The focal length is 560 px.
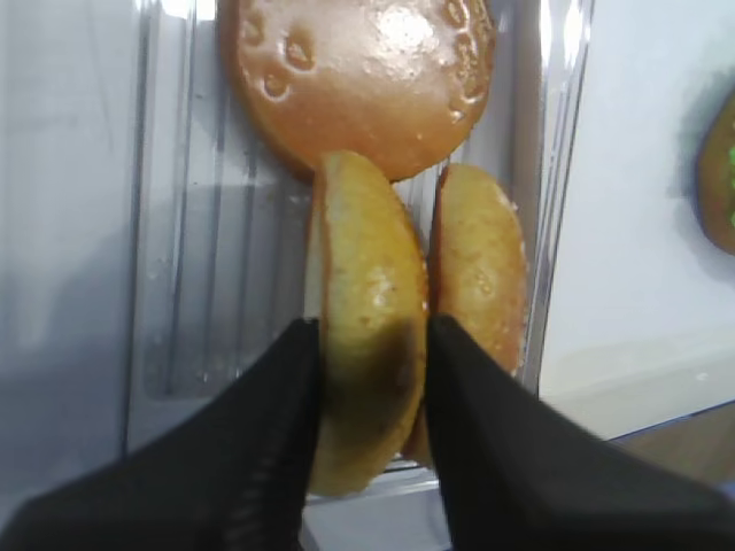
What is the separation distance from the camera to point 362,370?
0.388ft

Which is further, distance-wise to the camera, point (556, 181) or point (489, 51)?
point (556, 181)

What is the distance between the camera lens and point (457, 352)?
0.10 metres

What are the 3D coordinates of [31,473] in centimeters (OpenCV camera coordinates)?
(-10.8, 7.2, 18.1)

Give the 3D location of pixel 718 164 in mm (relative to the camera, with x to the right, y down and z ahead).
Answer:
(163, -40, 266)

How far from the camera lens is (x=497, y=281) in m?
0.15

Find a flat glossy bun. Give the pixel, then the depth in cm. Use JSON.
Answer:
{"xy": [356, 82], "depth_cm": 17.3}

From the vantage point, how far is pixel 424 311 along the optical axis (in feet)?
0.43

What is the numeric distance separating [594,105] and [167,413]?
0.700ft

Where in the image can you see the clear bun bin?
(172, 287)

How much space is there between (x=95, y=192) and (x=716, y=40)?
0.28 m

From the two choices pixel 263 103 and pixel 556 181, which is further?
pixel 556 181

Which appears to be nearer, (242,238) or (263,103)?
(263,103)

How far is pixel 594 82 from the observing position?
0.25 metres

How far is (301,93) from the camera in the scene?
0.550ft

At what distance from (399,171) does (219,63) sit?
67 millimetres

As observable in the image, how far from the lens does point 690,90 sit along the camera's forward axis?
27.0cm

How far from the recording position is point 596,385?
273 mm

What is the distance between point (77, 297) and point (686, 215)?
27.2 cm
